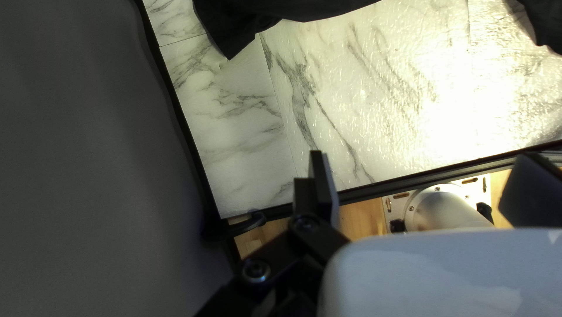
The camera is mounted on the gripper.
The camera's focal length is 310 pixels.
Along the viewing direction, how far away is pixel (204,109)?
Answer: Estimated at 53cm.
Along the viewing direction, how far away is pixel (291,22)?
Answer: Maybe 49cm.
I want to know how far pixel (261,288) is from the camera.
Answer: Looks like 9cm.
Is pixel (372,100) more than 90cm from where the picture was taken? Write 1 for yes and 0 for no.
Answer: 0
